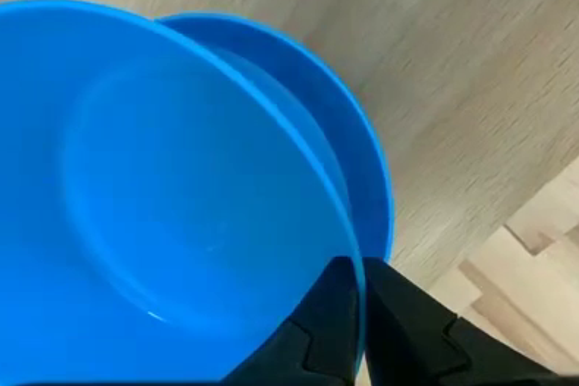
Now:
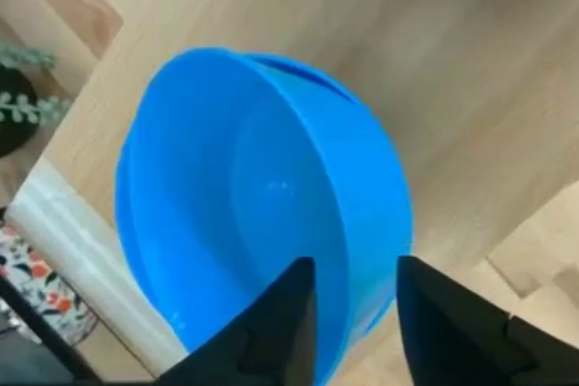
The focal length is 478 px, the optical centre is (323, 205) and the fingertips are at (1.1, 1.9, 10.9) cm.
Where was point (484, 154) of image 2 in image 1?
[496, 113]
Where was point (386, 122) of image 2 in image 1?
[378, 83]
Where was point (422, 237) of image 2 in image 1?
[429, 210]
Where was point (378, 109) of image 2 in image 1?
[369, 69]
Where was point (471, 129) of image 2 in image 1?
[479, 84]
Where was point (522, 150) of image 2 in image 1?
[540, 105]
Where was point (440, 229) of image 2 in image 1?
[448, 201]
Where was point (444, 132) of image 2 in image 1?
[449, 88]
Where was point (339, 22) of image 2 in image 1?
out of view
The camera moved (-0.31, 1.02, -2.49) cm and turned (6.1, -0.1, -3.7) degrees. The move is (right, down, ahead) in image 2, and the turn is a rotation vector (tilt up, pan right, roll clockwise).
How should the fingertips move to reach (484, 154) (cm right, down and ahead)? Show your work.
In image 1: (496, 113)
Lens distortion: small
Without the rotation = (496, 113) rotated by (-6.1, 0.1, 3.7) degrees = (499, 176)
Disparity in y = 176 - 154 = 22 px
Pixels from centre = 176 - 205 = -29 px
Depth = (focal length · move down - pixels from centre · move ahead) / disparity = (478 · 1.02 - (-29) · (-2.49)) / 22 = (487.56 - 72.21) / 22 = 415.35 / 22 = 18.9 cm
Right of the camera = (x - centre x) · depth / focal length = (484 - 323) · 18.9 / 478 = 6.4 cm
Down from the camera = (y - centre y) · depth / focal length = (154 - 205) · 18.9 / 478 = -2.0 cm
Offset = (right, down, depth) - fingertips = (6.4, -2.0, 18.9) - (1.1, 1.9, 10.9) = (5.3, -3.9, 8.0) cm
Between the fingers? no
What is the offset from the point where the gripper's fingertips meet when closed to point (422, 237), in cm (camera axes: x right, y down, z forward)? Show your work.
In image 1: (429, 210)
Lens distortion: small
Without the rotation = (429, 210) rotated by (-6.1, 0.1, 3.7) degrees = (428, 268)
Disparity in y = 268 - 237 = 31 px
Pixels from centre = 268 - 205 = 63 px
Depth = (focal length · move down - pixels from centre · move ahead) / disparity = (478 · 1.02 - 63 · (-2.49)) / 31 = (487.56 - (-156.87)) / 31 = 644.43 / 31 = 20.8 cm
Right of the camera = (x - centre x) · depth / focal length = (422 - 323) · 20.8 / 478 = 4.3 cm
Down from the camera = (y - centre y) · depth / focal length = (237 - 205) · 20.8 / 478 = 1.4 cm
Offset = (right, down, depth) - fingertips = (4.3, 1.4, 20.8) - (1.1, 1.9, 10.9) = (3.2, -0.5, 9.9) cm
Between the fingers? no
